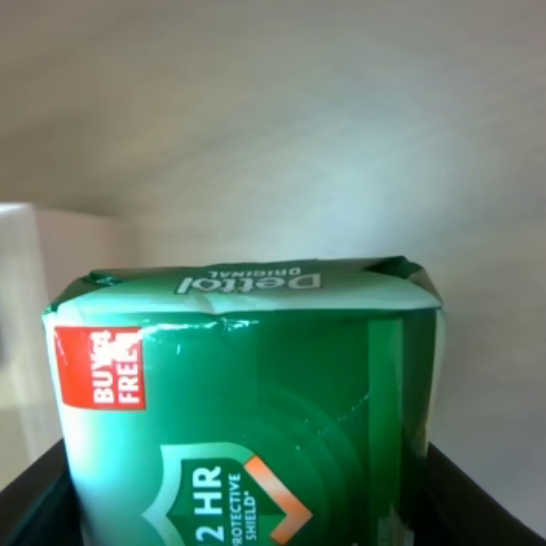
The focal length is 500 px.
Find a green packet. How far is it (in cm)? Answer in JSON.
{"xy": [246, 370], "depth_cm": 6.4}
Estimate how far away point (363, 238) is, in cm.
29.4
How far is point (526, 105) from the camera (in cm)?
27.2
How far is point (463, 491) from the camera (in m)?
0.07
